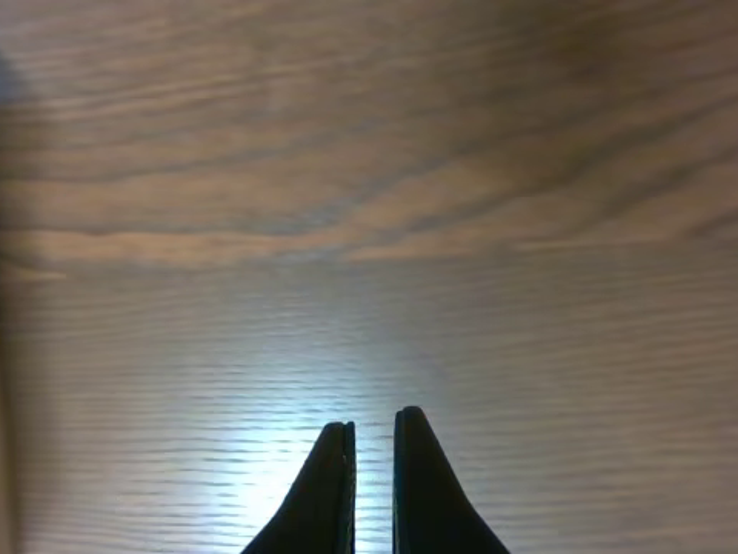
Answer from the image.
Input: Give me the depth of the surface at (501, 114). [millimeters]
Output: 209
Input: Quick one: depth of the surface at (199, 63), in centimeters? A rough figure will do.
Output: 23
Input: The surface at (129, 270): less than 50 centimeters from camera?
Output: Yes
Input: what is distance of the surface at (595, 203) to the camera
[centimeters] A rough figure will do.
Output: 21
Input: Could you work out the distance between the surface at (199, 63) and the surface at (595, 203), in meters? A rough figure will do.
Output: 0.19
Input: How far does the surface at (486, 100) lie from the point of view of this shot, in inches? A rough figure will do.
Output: 8
